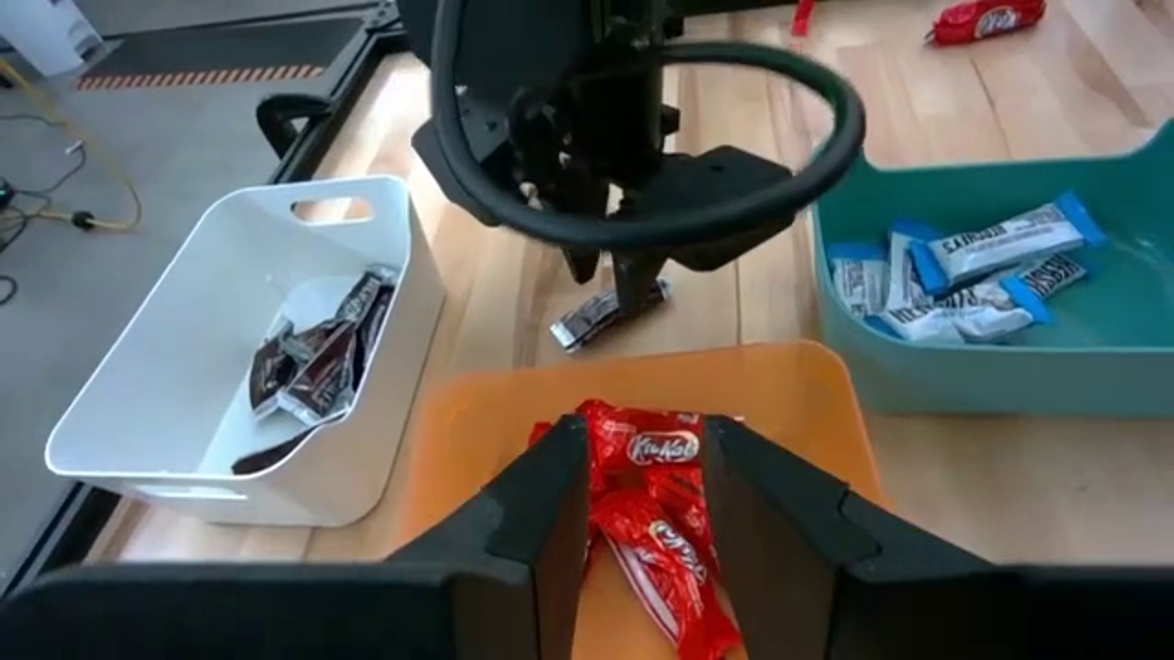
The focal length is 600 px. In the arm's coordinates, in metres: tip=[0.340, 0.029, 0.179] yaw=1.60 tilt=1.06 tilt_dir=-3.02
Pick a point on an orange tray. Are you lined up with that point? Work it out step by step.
Orange tray: pixel (809, 413)
Where the gripper would land if lowered vertically: (690, 646)
Error right in the picture ≈ 0.066 m
Error up in the picture ≈ 0.095 m
Picture right, in the arm's axes = (cos(yaw), sin(yaw)) = (cos(1.60), sin(1.60)) = (-0.029, 1.000)
Picture up, in the arm's axes = (-sin(yaw), cos(yaw)) = (-1.000, -0.029)
Move = error right × picture right + error up × picture up = 0.066 × (-0.029, 1.000) + 0.095 × (-1.000, -0.029) = (-0.097, 0.063) m
Goal = tip + move = (0.340, 0.029) + (-0.097, 0.063) = (0.243, 0.092) m
Length of the move = √((-0.097)² + 0.063²) = 0.116 m
Lined up (within 0.02 m)? 0.116 ≥ 0.02, so no
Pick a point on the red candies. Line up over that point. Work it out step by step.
Red candies: pixel (646, 481)
Where the gripper would land if lowered vertically: (690, 646)
Error right in the picture ≈ -0.013 m
Error up in the picture ≈ 0.070 m
Picture right, in the arm's axes = (cos(yaw), sin(yaw)) = (cos(1.60), sin(1.60)) = (-0.029, 1.000)
Picture up, in the arm's axes = (-sin(yaw), cos(yaw)) = (-1.000, -0.029)
Move = error right × picture right + error up × picture up = -0.013 × (-0.029, 1.000) + 0.070 × (-1.000, -0.029) = (-0.070, -0.015) m
Goal = tip + move = (0.340, 0.029) + (-0.070, -0.015) = (0.270, 0.014) m
Length of the move = √((-0.070)² + (-0.015)²) = 0.072 m
Already lined up (within 0.02 m)? 0.072 ≥ 0.02, so no
